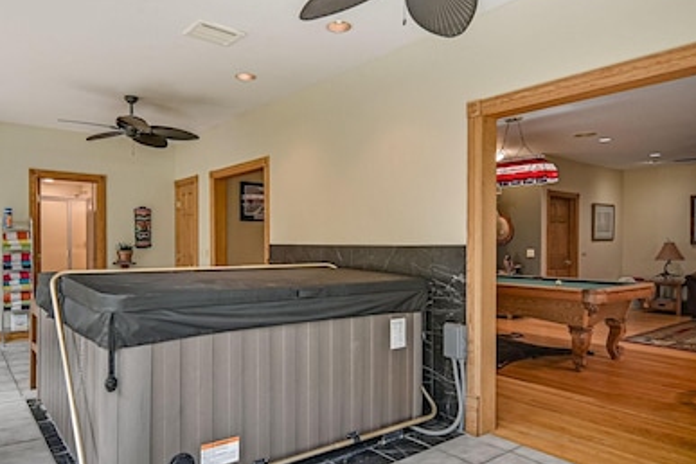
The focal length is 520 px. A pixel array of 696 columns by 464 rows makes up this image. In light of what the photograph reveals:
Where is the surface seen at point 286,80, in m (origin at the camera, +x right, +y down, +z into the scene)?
(-0.55, -1.35, 4.83)

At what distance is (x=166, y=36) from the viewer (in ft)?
12.8

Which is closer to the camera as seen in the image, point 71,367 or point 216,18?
point 71,367

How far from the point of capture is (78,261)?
9.51 m

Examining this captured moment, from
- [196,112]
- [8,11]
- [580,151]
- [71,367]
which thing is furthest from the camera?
[580,151]

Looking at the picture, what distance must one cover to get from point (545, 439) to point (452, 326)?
0.90m

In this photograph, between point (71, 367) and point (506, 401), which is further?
point (506, 401)

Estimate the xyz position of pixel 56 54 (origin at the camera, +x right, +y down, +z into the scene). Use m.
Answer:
(-2.31, -1.39, 4.25)

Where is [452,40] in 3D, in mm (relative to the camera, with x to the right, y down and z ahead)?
(700, -1273, 3627)

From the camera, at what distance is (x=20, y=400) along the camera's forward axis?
396cm

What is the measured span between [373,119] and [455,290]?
5.18 feet

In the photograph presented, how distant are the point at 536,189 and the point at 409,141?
5627 millimetres

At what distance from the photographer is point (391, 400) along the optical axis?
321cm

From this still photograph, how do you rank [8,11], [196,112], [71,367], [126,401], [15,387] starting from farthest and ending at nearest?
[196,112] → [15,387] → [8,11] → [71,367] → [126,401]

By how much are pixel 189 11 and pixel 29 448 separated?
288 cm

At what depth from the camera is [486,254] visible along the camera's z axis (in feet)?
11.1

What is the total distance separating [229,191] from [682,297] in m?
7.48

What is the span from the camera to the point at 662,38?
8.54ft

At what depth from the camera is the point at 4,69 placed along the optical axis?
4.58 metres

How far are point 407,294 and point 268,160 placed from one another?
275 cm

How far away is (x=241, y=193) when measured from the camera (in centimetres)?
743

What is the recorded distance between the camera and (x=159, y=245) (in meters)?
7.72

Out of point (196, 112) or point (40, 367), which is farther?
point (196, 112)
